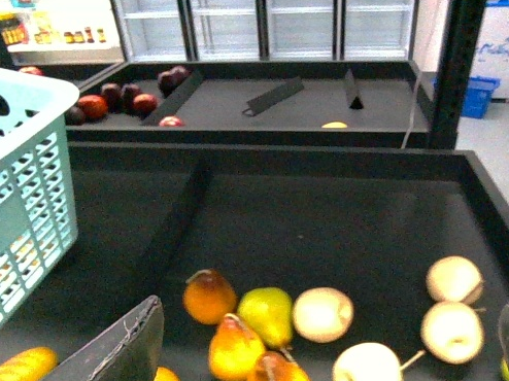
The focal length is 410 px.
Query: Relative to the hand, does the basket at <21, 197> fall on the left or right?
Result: left
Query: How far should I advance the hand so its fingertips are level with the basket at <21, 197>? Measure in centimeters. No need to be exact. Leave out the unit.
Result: 24
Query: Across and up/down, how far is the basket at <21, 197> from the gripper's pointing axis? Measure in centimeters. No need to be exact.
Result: 25 to the left / 9 down
